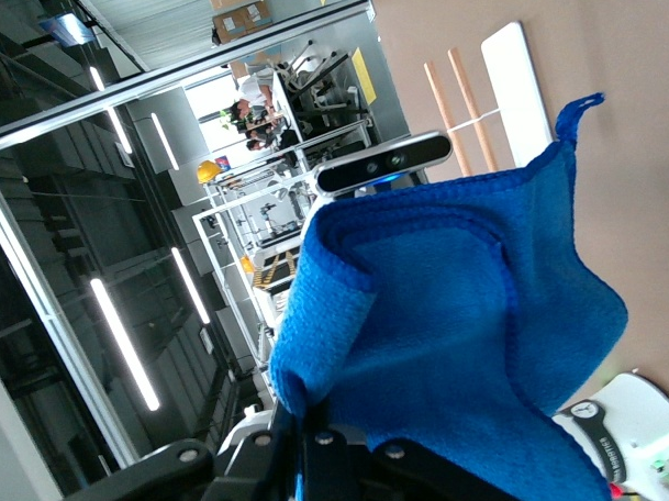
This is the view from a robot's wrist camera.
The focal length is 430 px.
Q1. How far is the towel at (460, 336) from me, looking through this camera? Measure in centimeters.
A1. The camera is 16.3 centimetres from the towel at (460, 336).

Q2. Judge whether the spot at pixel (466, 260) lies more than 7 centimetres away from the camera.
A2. yes

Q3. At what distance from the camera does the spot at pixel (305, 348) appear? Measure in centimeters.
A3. The depth is 13.0 centimetres.

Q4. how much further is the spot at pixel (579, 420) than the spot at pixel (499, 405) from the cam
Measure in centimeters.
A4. About 51.1 centimetres.

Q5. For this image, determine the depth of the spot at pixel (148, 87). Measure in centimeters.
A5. Somewhere near 113.7 centimetres.

